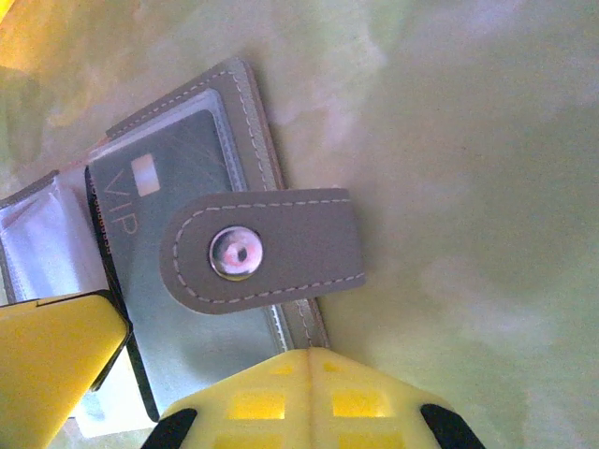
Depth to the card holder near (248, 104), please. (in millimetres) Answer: about 92 millimetres
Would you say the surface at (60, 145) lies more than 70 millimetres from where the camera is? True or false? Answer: true
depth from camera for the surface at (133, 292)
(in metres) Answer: about 0.11 metres
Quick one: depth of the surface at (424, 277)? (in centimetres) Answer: about 8 centimetres
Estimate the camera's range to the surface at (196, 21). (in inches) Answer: about 4 inches
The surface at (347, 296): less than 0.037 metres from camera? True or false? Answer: false
